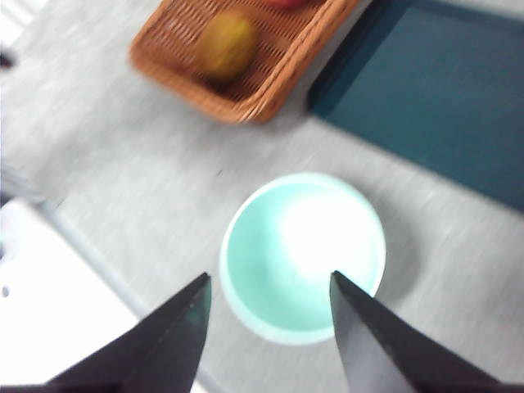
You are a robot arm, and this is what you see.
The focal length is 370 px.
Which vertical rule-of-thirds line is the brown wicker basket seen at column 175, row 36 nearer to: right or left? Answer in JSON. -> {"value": "left"}
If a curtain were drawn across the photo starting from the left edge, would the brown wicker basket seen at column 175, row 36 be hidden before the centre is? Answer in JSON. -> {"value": "yes"}
